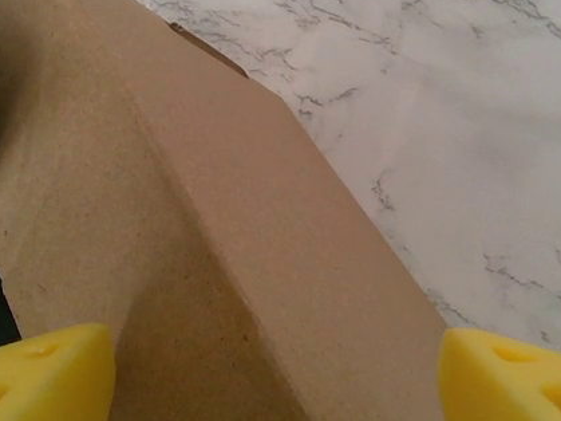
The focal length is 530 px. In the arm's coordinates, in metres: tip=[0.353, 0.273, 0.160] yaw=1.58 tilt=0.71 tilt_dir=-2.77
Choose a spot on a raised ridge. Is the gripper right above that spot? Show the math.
Raised ridge: at (194, 227)
Spot straight below the gripper: (276, 352)
Offset right in the image ≈ -0.012 m
Offset up in the image ≈ 0.022 m
Image right, in the arm's axes = (cos(yaw), sin(yaw)) = (cos(1.58), sin(1.58)) = (-0.009, 1.000)
Image up, in the arm's axes = (-sin(yaw), cos(yaw)) = (-1.000, -0.009)
Move = offset right * image right + offset up * image up = -0.012 * (-0.009, 1.000) + 0.022 * (-1.000, -0.009) = (-0.022, -0.012) m
Target = tip + move = (0.353, 0.273) + (-0.022, -0.012) = (0.331, 0.261) m
Distance to move = sqrt((-0.022)^2 + (-0.012)^2) = 0.025 m
Lined up (within 0.02 m)? 0.025 >= 0.02, so no
